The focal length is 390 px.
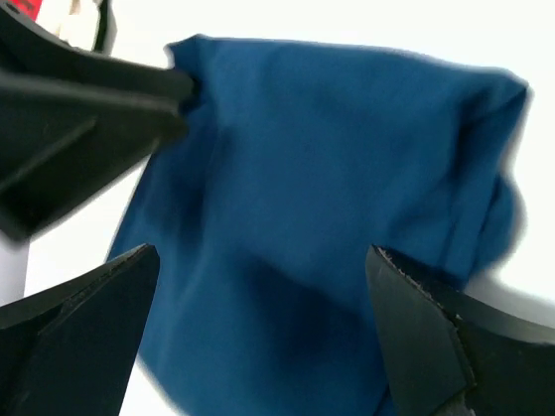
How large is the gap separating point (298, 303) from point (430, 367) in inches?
3.46

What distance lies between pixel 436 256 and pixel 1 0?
10.61 inches

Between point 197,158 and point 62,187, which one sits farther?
point 197,158

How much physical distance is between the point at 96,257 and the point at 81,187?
29.7cm

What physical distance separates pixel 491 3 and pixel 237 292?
16.2 centimetres

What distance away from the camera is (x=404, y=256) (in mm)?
137

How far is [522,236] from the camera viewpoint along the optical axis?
0.129 meters

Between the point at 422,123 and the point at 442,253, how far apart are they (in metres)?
0.046

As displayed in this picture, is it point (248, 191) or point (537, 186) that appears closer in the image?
point (537, 186)

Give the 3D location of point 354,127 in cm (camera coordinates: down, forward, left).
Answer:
(-3.3, 15.8, -3.1)

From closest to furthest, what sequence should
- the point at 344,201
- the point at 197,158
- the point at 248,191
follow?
the point at 344,201
the point at 248,191
the point at 197,158

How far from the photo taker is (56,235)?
565mm

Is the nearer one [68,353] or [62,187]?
[68,353]

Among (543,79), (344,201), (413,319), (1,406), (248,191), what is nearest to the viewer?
(1,406)

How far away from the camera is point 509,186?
0.404 ft

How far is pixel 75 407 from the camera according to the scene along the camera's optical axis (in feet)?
0.294

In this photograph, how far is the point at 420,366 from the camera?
0.312 ft

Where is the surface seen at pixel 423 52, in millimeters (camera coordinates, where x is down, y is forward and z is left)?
(-63, 157, -59)

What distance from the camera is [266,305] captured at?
0.604ft

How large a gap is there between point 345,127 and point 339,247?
0.050 meters

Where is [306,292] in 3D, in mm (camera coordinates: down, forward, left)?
(37, 171, -13)

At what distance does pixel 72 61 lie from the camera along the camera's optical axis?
0.232m

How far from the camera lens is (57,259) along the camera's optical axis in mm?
557
